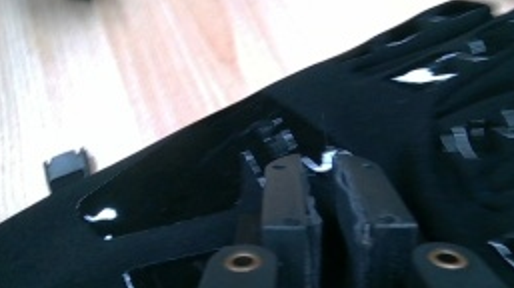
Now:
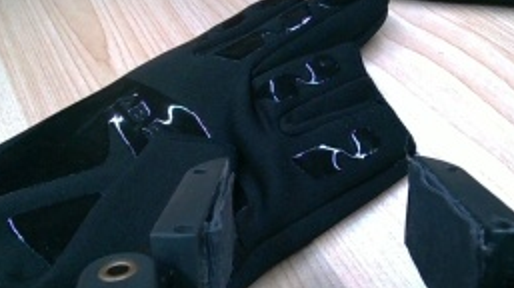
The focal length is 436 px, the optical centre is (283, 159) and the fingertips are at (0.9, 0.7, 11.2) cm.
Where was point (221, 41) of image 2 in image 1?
[388, 58]
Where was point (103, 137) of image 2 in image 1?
[233, 171]
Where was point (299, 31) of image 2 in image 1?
[497, 58]
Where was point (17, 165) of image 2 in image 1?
[132, 197]
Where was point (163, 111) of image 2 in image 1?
[314, 149]
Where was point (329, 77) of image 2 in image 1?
out of view
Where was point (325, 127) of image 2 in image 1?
out of view
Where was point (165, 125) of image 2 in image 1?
[317, 170]
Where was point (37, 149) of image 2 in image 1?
[155, 177]
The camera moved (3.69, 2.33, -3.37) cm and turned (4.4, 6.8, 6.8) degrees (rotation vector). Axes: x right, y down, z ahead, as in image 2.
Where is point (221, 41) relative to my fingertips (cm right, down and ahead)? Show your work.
In image 1: (388, 58)
Lens distortion: small
With the camera's turn undone = (388, 58) rotated by (-4.4, -6.8, -6.8) degrees = (323, 86)
Disparity in x = 323 - 221 = 102 px
Pixels from centre = 323 - 283 = 40 px
Depth = (focal length * move right - pixels from centre * move ahead) / disparity = (436 * 3.69 - 40 * (-3.37)) / 102 = (1608.84 - (-134.8)) / 102 = 1743.64 / 102 = 17.1 cm
Right of the camera = (x - centre x) * depth / focal length = (221 - 283) * 17.1 / 436 = -2.4 cm
Down from the camera = (y - centre y) * depth / focal length = (41 - 159) * 17.1 / 436 = -4.6 cm
Offset = (right, down, depth) - fingertips = (-2.4, -4.6, 17.1) - (0.9, 0.7, 11.2) = (-3.3, -5.3, 5.9) cm
Between the fingers? no
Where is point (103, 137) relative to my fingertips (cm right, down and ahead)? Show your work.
In image 1: (233, 171)
Lens distortion: small
With the camera's turn undone = (233, 171) rotated by (-4.4, -6.8, -6.8) degrees = (183, 214)
Disparity in x = 183 - 103 = 80 px
Pixels from centre = 183 - 283 = -100 px
Depth = (focal length * move right - pixels from centre * move ahead) / disparity = (436 * 3.69 - (-100) * (-3.37)) / 80 = (1608.84 - 337) / 80 = 1271.84 / 80 = 15.9 cm
Right of the camera = (x - centre x) * depth / focal length = (103 - 283) * 15.9 / 436 = -6.6 cm
Down from the camera = (y - centre y) * depth / focal length = (137 - 159) * 15.9 / 436 = -0.8 cm
Offset = (right, down, depth) - fingertips = (-6.6, -0.8, 15.9) - (0.9, 0.7, 11.2) = (-7.5, -1.5, 4.7) cm
Between the fingers? no
